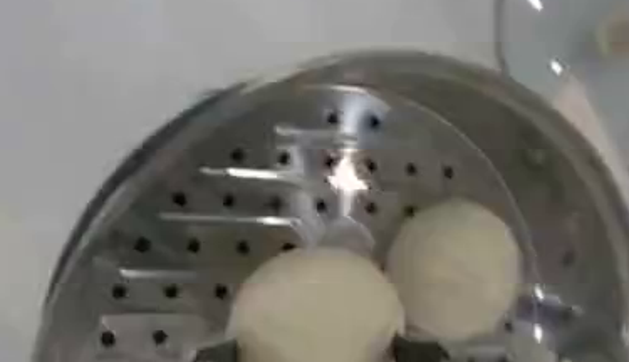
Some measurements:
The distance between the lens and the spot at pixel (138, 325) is 10.0 in.
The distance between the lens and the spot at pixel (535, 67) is 20.4 in.
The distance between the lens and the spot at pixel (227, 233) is 10.6 in.
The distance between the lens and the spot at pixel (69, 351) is 9.5 in.
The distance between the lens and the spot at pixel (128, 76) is 15.6 in.
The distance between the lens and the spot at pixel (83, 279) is 9.5 in.
